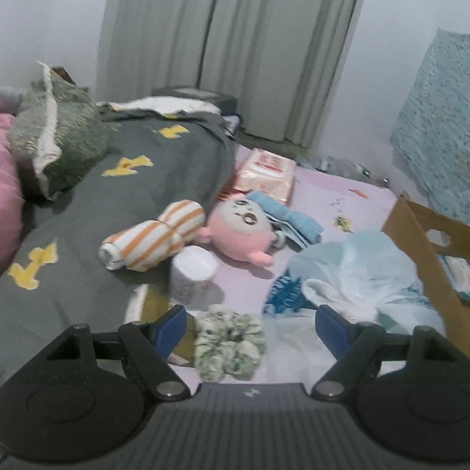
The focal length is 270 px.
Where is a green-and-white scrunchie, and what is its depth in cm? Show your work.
Position in the image: (228, 347)
Edges: (194, 342), (265, 346)
Span in pixels = sqrt((265 - 194)^2 + (346 - 342)^2) = 71 px
Physical span: about 7.1 cm
Depth = focal length * physical span / span in pixels = 270 * 7.1 / 71 = 27.0 cm
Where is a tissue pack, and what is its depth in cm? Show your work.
Position in the image: (266, 174)
Edges: (239, 167), (293, 182)
Span in pixels = sqrt((293 - 239)^2 + (182 - 167)^2) = 56 px
Physical span: about 11.0 cm
Depth = focal length * physical span / span in pixels = 270 * 11.0 / 56 = 53.0 cm
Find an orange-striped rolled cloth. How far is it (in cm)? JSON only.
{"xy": [154, 239], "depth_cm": 24.8}
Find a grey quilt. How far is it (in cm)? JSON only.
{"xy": [122, 203], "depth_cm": 29.4}
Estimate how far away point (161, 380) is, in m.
0.062
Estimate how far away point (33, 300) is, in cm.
18.5
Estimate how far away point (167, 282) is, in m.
0.287
